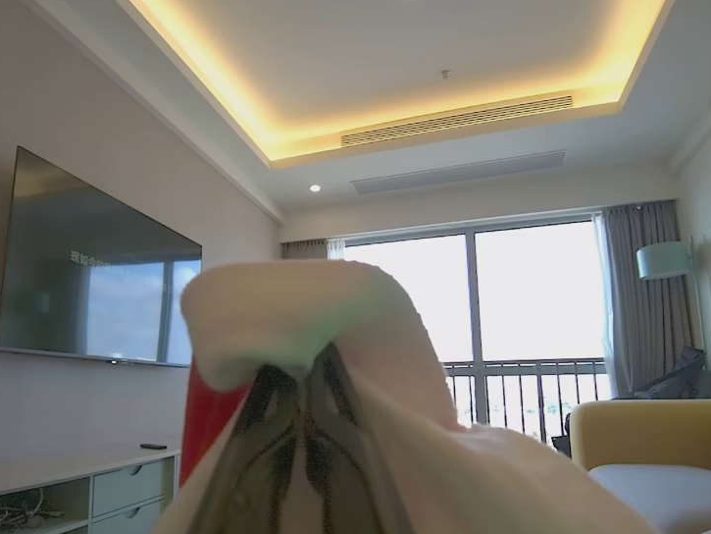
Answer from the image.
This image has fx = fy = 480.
Measured from the camera, the point at 636,78 is 271 centimeters away.
The nearer to the camera, of the point at 69,222 and the point at 322,70, is the point at 69,222.
In the real scene, the point at 636,78 and the point at 515,324 are separated by 182 centimeters, point to point.
